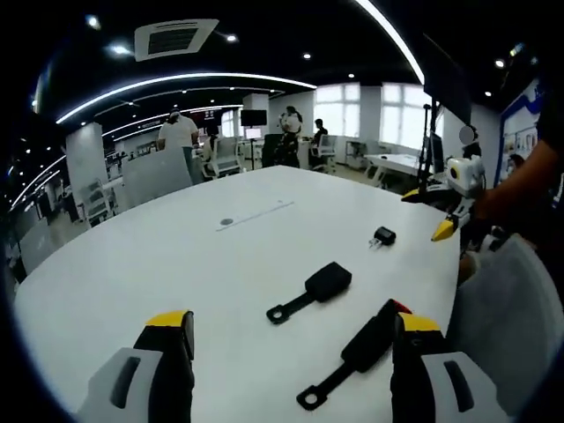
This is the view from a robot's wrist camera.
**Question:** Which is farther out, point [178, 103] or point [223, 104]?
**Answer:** Point [223, 104]

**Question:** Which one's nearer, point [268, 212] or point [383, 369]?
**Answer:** Point [383, 369]

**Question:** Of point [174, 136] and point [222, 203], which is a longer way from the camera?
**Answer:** Point [174, 136]

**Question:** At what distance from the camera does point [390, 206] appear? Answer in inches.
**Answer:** Roughly 24.5 in

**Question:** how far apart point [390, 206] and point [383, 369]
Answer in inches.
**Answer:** Roughly 22.9 in

